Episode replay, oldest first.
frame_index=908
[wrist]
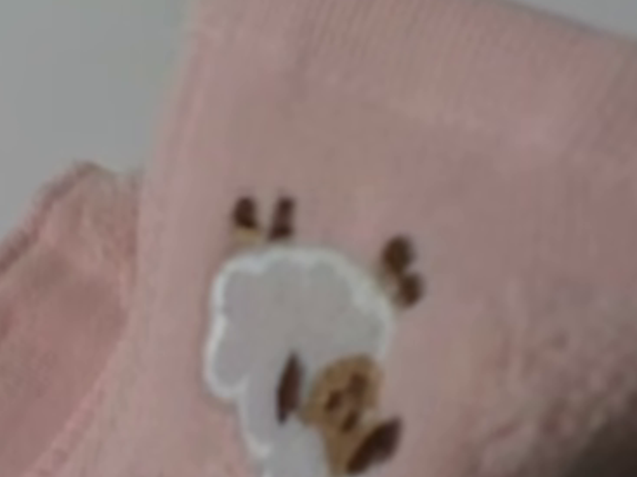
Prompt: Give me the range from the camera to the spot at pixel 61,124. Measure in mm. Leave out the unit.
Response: 184

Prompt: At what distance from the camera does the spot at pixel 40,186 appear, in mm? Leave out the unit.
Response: 182

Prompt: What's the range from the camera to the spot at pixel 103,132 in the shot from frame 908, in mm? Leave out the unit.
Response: 182

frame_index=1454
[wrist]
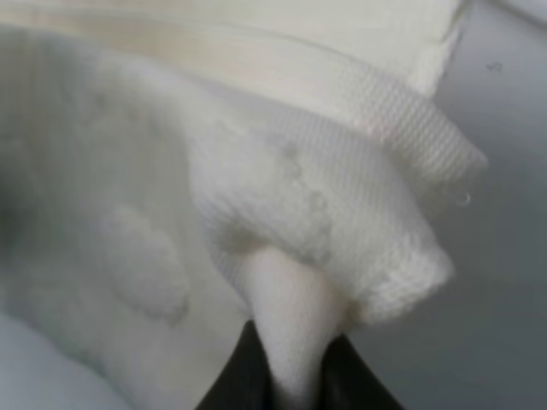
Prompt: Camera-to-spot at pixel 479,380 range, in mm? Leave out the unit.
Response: 196

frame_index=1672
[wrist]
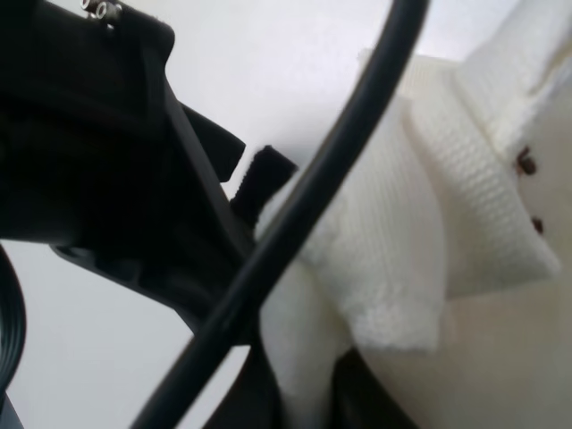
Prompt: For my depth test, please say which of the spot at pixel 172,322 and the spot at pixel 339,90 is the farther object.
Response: spot at pixel 172,322

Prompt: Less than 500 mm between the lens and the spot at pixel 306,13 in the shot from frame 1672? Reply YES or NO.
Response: YES

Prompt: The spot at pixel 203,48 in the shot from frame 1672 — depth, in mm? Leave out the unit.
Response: 279

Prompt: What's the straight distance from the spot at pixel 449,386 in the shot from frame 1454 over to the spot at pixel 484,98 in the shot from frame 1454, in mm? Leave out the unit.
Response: 107

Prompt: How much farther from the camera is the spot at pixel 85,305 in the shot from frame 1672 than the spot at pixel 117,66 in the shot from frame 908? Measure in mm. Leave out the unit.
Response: 159

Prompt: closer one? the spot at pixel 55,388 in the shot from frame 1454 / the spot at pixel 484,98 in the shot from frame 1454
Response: spot at pixel 484,98 in the shot from frame 1454

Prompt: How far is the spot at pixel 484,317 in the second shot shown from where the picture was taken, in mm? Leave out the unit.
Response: 193

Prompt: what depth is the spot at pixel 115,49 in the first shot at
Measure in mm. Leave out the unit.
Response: 184

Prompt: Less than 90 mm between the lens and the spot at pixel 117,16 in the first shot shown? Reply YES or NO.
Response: NO

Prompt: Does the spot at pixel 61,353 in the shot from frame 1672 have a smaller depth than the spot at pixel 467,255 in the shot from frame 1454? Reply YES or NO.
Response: NO

